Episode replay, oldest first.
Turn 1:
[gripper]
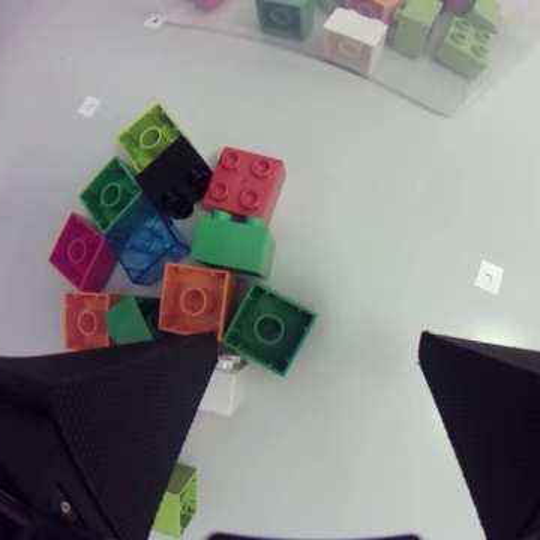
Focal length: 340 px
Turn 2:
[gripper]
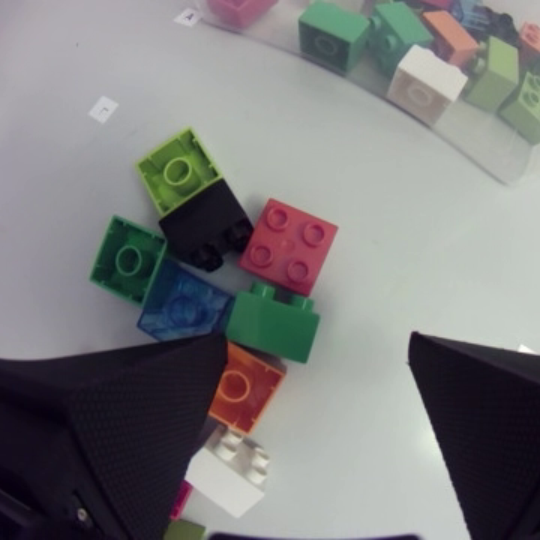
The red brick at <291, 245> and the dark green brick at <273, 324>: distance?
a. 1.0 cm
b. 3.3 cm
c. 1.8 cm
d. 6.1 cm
b
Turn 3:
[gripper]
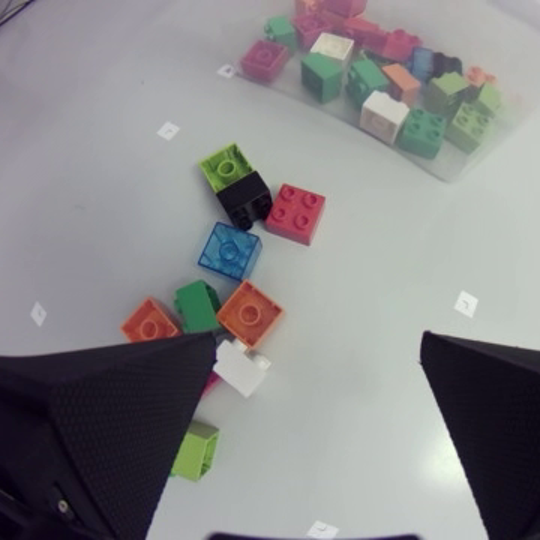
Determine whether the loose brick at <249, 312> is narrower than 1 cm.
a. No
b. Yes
a
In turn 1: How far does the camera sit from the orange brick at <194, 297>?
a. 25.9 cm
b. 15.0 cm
b
